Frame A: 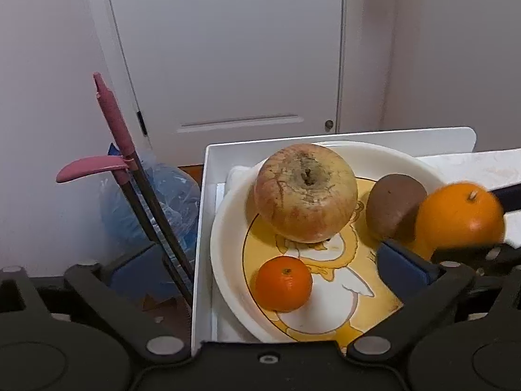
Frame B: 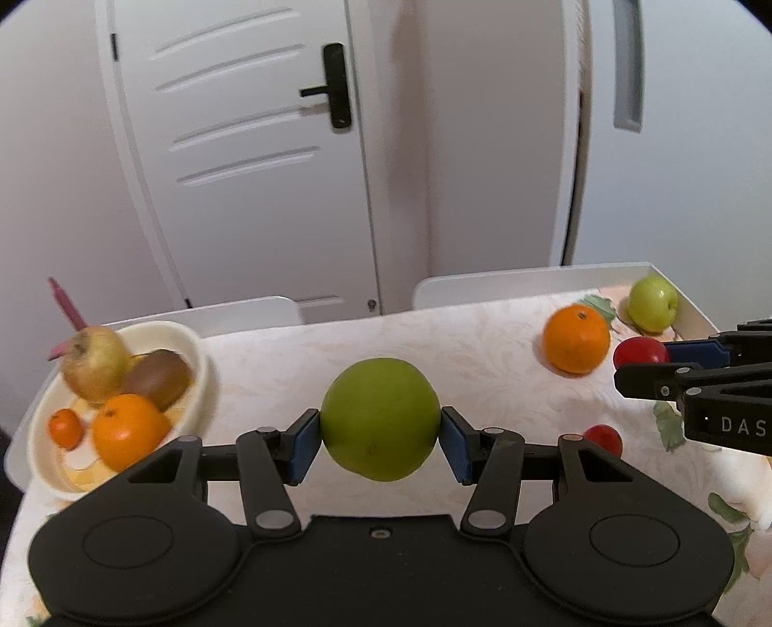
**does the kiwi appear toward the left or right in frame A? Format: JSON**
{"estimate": "right"}

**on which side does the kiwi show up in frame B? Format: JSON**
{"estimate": "left"}

